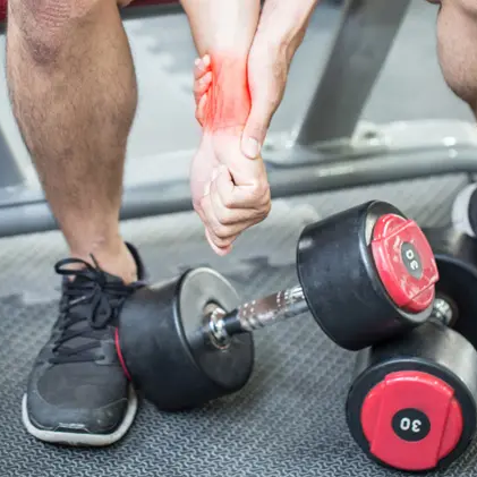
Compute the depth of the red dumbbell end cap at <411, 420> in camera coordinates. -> That's 133.4 centimeters.
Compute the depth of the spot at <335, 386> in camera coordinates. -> That's 151.4 centimeters.
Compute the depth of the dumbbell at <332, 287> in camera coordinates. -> That's 127.0 centimeters.
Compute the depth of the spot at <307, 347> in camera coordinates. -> That's 157.7 centimeters.
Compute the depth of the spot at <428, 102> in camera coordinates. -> That's 213.3 centimeters.
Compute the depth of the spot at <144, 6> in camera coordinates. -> That's 152.4 centimeters.
